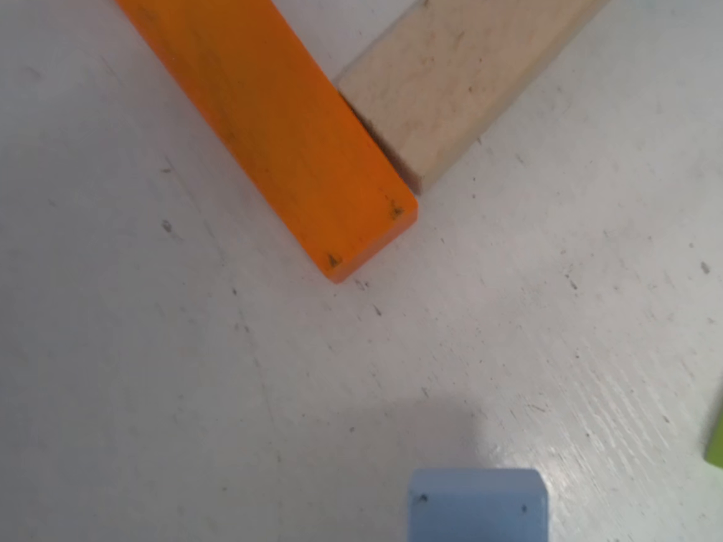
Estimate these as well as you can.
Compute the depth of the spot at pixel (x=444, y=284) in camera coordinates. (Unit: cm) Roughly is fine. Estimated at 11cm.
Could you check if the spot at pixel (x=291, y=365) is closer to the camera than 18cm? Yes
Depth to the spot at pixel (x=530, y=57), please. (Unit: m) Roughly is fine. The camera is 0.11m from the spot at pixel (x=530, y=57).
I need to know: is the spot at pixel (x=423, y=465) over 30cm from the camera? No
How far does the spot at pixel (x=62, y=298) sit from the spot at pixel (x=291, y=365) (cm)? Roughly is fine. Just about 6cm.
